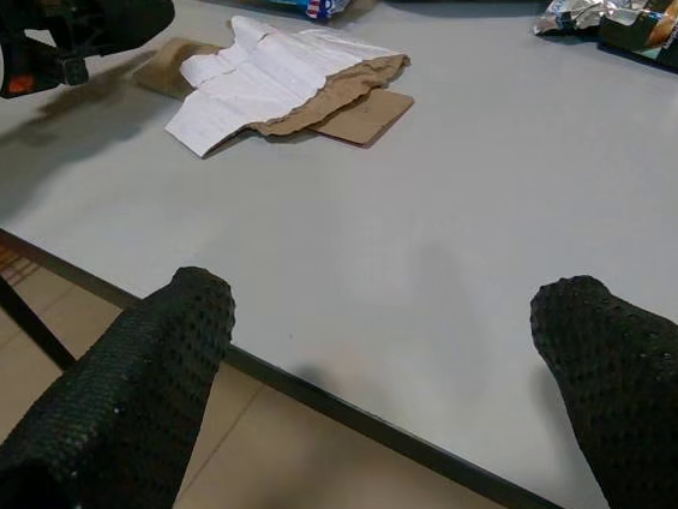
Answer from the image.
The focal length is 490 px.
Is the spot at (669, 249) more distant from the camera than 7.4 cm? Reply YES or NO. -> YES
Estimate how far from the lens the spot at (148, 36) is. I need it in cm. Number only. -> 26.3
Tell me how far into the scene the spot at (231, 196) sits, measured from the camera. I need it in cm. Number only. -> 21.1
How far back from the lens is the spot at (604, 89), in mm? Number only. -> 248
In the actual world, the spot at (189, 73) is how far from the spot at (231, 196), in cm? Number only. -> 10.9
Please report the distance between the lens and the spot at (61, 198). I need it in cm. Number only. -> 22.0
